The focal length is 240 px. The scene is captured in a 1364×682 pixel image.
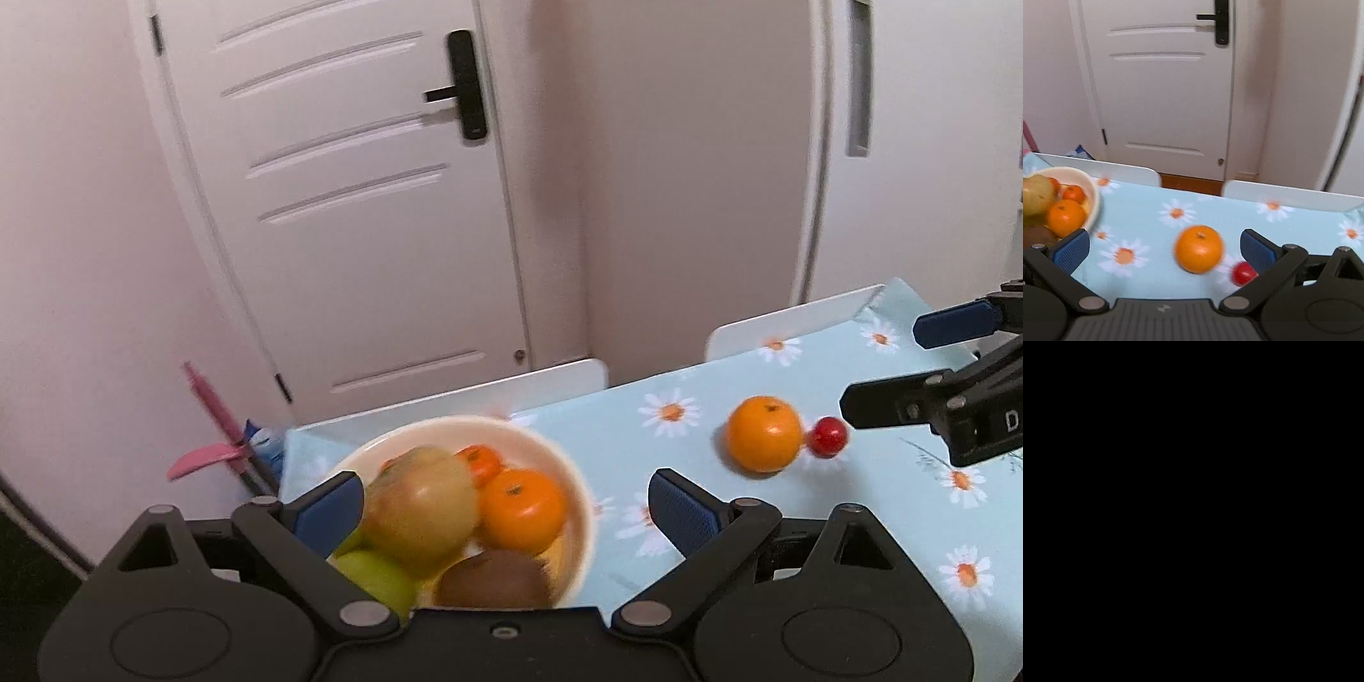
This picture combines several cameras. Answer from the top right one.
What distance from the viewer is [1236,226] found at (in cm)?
34.6

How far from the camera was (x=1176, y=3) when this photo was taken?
919mm

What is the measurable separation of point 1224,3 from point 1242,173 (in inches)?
37.15

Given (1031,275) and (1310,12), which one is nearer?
(1031,275)

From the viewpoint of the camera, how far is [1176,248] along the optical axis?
11.17 inches

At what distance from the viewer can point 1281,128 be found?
85.4 cm

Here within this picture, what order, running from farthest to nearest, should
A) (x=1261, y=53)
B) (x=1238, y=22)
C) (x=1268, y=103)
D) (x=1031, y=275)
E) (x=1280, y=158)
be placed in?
(x=1268, y=103) > (x=1261, y=53) > (x=1238, y=22) > (x=1280, y=158) > (x=1031, y=275)

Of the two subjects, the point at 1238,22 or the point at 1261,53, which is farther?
the point at 1261,53

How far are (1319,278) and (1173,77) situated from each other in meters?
1.203

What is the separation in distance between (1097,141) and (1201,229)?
1.371m

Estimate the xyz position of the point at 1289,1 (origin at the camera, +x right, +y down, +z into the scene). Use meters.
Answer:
(0.337, -0.553, 0.626)

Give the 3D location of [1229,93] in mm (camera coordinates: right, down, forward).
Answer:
(182, -376, 1157)

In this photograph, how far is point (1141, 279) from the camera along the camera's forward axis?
0.914ft

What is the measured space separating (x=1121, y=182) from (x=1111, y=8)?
1.018 meters

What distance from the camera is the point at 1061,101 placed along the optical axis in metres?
1.082

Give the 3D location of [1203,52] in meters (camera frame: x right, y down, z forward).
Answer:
(0.058, -0.545, 1.052)

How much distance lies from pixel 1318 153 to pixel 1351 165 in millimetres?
74

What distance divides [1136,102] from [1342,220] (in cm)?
118.1

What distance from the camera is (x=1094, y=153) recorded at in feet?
4.856

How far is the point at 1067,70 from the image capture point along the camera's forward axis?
107.9 centimetres

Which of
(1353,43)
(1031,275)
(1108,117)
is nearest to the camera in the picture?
(1031,275)

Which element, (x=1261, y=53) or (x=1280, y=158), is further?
(x=1261, y=53)

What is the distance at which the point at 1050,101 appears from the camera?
100.1 cm
